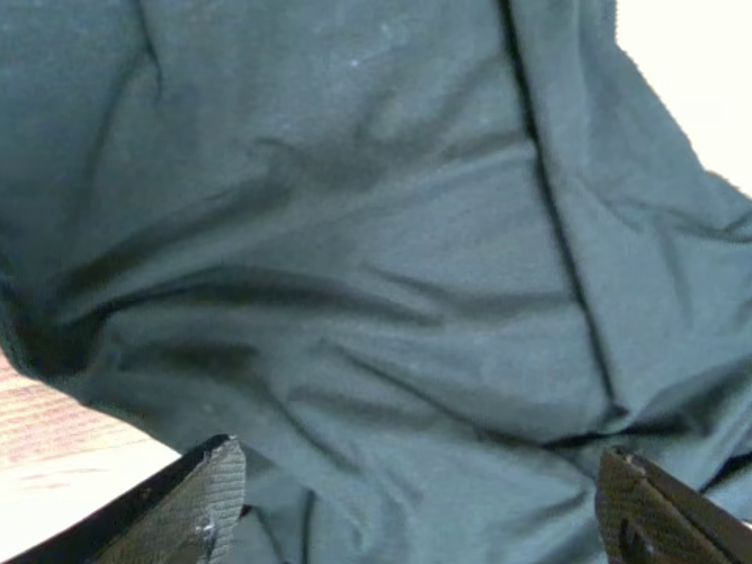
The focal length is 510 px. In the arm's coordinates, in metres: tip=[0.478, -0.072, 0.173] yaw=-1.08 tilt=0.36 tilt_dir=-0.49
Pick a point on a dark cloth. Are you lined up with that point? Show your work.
Dark cloth: pixel (353, 235)
Where the gripper would land: (317, 262)
Gap right in the picture ≈ 0.018 m
Gap up in the picture ≈ 0.013 m
Picture right, in the arm's axes = (cos(yaw), sin(yaw)) = (cos(-1.08), sin(-1.08)) = (0.471, -0.882)
Picture up, in the arm's axes = (-sin(yaw), cos(yaw)) = (0.882, 0.471)
Move = gap right × picture right + gap up × picture up = 0.018 × (0.471, -0.882) + 0.013 × (0.882, 0.471) = (0.020, -0.010) m
New position = tip + move = (0.478, -0.072) + (0.020, -0.010) = (0.498, -0.082) m
Length of the move = √(0.020² + (-0.010)²) = 0.022 m
Lined up (within 0.02 m)? 0.022 ≥ 0.02, so no
